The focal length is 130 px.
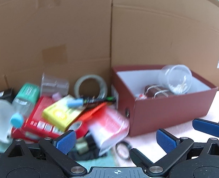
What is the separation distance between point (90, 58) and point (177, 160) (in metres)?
0.353

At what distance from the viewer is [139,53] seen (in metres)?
0.403

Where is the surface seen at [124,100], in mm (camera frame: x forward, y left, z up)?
(305, -35, -28)

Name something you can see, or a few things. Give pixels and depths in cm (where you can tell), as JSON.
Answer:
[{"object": "clear plastic cup", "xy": [175, 78]}, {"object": "red carton", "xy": [39, 123], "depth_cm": 25.7}, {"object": "cardboard wall", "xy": [75, 30], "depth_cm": 33.0}, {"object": "yellow carton", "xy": [61, 114], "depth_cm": 29.3}, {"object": "blue-capped marker", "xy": [82, 101], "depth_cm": 33.6}, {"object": "dark red box", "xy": [170, 114], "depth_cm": 28.9}]

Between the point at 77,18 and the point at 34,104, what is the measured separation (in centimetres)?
24.9

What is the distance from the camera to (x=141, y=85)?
1.453ft

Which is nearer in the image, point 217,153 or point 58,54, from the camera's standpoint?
point 217,153

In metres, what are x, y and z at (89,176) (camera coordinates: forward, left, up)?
(0.053, 0.010, -0.041)

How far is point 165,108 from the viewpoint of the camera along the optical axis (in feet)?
0.885

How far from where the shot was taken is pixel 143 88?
1.474ft

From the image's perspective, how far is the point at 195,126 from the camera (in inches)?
6.50

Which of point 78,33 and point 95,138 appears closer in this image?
point 95,138

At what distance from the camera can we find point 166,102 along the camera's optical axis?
0.856 ft

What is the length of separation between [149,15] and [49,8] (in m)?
0.287

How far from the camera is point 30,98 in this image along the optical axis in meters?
0.287

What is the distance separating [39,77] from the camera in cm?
35.4

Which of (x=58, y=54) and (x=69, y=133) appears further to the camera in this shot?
(x=58, y=54)

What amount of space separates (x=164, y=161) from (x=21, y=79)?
41.2 cm
